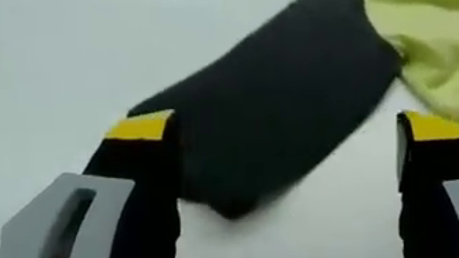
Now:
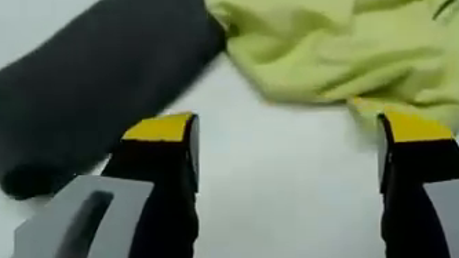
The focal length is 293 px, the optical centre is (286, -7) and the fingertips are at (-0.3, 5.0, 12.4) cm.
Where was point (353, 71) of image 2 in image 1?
out of view
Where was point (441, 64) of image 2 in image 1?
out of view
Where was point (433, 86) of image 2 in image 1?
out of view
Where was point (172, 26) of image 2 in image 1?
[352, 52]
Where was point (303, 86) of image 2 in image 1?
out of view
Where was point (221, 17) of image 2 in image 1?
[398, 47]
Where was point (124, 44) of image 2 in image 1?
[310, 67]
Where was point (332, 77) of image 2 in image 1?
out of view
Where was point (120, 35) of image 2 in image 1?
[303, 57]
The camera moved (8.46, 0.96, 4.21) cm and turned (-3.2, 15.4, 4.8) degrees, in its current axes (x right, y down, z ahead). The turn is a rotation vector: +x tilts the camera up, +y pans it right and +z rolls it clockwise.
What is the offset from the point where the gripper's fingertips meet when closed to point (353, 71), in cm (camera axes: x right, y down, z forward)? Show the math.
In image 1: out of view, so can't triangulate
Depth ≈ 19.3 cm
Right of the camera ≈ 4.6 cm
Down from the camera ≈ 5.3 cm
Offset = (right, down, depth) − fingertips = (4.6, 5.3, 19.3) − (-0.3, 5.0, 12.4) = (4.9, 0.3, 6.9) cm
Between the fingers? no
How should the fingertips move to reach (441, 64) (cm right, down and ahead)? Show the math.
In image 1: out of view, so can't triangulate
Depth ≈ 20.1 cm
Right of the camera ≈ 12.1 cm
Down from the camera ≈ 5.5 cm
Offset = (right, down, depth) − fingertips = (12.1, 5.5, 20.1) − (-0.3, 5.0, 12.4) = (12.4, 0.5, 7.7) cm
Between the fingers? no
